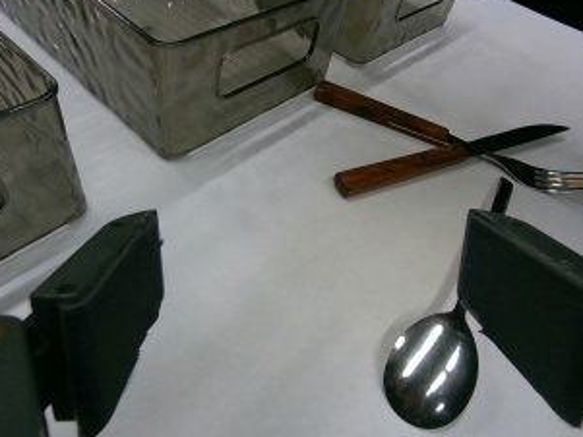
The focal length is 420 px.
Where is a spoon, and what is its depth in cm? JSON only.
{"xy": [430, 368], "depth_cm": 18.8}
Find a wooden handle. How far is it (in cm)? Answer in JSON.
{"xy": [359, 180], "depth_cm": 24.9}
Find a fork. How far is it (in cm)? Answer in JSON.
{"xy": [545, 180], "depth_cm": 28.4}
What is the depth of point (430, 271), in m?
0.227
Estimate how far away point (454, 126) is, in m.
0.315
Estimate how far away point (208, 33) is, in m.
0.202
